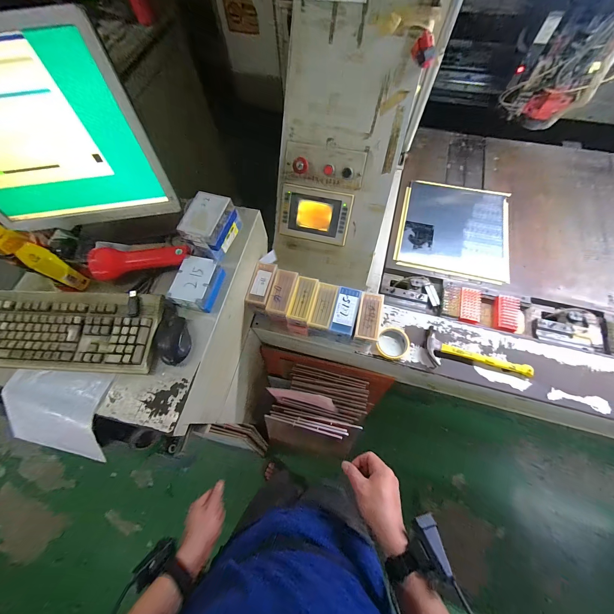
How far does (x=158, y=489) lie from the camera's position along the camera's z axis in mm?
1474

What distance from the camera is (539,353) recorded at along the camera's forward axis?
2.414 feet

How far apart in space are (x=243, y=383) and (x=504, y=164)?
4.326ft

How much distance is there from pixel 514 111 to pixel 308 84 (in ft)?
3.026

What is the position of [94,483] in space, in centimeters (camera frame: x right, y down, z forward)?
(-114.5, 94.9, 145.3)

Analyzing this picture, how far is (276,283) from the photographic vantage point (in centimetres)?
73.6

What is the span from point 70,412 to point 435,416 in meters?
1.466

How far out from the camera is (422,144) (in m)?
1.153

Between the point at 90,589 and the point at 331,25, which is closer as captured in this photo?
the point at 331,25

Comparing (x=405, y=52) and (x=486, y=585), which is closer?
(x=405, y=52)

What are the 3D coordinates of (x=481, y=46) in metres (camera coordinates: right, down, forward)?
(0.673, -1.004, 1.041)

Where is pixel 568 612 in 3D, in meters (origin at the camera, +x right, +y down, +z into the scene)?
(1.090, 1.272, 1.123)

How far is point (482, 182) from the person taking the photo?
106.4cm

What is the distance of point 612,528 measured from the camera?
1.225m

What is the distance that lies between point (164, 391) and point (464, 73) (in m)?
1.579

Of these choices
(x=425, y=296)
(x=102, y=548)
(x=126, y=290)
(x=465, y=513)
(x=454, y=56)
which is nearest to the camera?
(x=126, y=290)

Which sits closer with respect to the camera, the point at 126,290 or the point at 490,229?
the point at 126,290

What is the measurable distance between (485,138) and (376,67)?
2.805 feet

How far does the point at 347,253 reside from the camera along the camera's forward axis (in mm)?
778

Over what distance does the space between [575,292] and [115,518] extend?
2320 millimetres

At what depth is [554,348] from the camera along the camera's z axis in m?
0.739

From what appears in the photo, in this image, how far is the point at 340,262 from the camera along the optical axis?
79.4 centimetres

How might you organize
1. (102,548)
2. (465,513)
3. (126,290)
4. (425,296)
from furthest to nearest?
(102,548) > (465,513) > (425,296) > (126,290)
